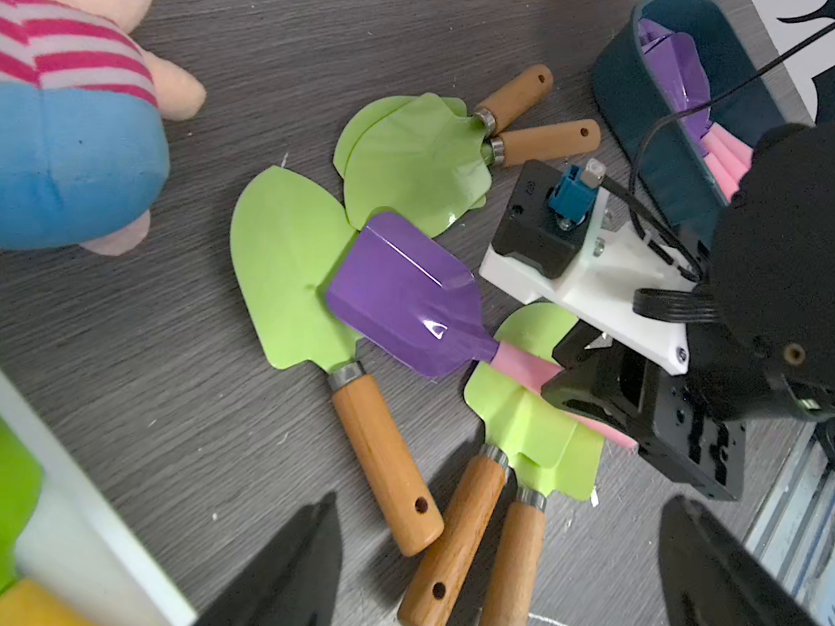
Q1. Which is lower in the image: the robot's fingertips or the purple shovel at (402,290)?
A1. The robot's fingertips

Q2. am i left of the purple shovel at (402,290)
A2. Nope

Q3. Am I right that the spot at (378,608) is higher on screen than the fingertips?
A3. Nope

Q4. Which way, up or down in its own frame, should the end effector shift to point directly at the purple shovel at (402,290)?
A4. Down

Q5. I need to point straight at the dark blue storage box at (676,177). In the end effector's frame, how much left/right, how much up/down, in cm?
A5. Right 14.8cm, then down 3.7cm

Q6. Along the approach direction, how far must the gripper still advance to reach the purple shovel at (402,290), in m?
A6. 0.175m

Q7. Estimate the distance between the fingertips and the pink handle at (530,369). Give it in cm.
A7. 20.7cm

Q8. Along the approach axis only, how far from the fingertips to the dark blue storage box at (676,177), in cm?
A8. 31.1cm

